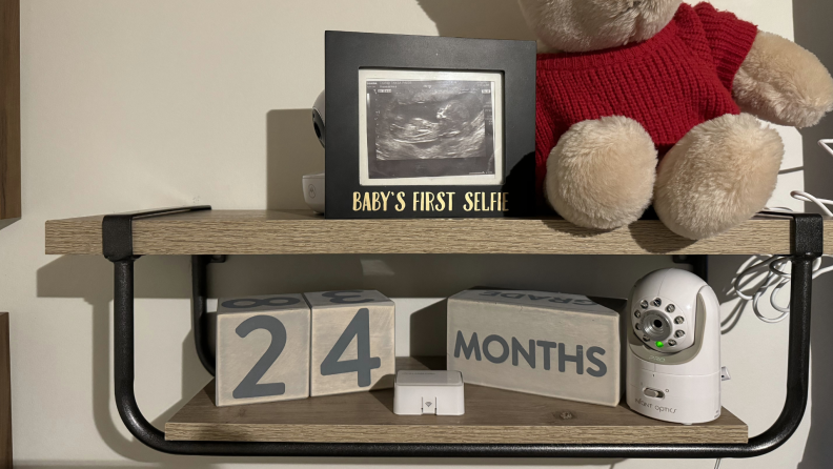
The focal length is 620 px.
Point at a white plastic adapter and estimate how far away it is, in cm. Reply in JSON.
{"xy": [428, 393], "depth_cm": 46.5}
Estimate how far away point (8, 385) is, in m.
0.605
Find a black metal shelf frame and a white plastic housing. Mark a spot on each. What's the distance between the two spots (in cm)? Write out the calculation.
Black metal shelf frame: at (155, 437), depth ≈ 45.8 cm
White plastic housing: at (679, 363), depth ≈ 44.0 cm
Offset in the image plane ≈ 38.2 cm
Depth offset = 45.8 - 44.0 = 1.8 cm
Distance = √(offset in the image plane² + depth offset²) = √(38.2² + 1.8²) = 38.2 cm
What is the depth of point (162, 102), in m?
0.597
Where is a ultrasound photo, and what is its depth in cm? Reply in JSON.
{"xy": [430, 128], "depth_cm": 43.9}
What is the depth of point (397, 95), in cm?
43.6
